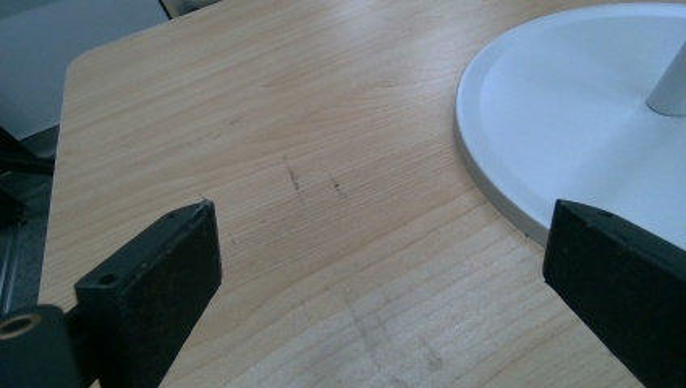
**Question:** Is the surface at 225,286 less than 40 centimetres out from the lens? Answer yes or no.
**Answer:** yes

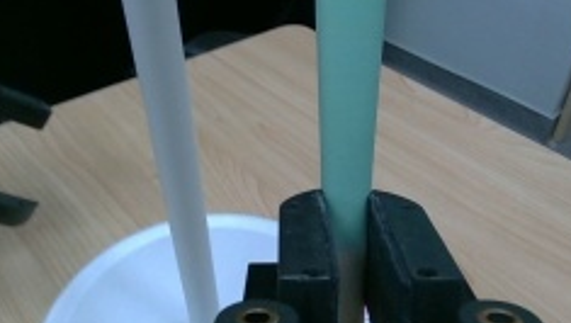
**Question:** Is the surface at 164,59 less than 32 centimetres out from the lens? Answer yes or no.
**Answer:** yes

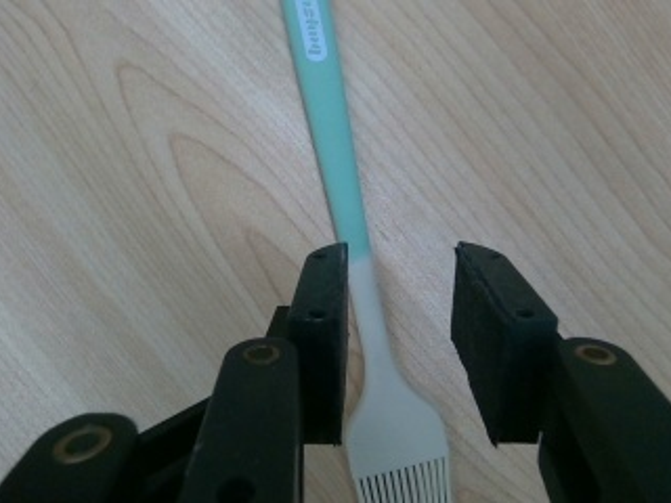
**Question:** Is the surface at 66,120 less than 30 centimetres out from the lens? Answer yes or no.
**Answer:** yes

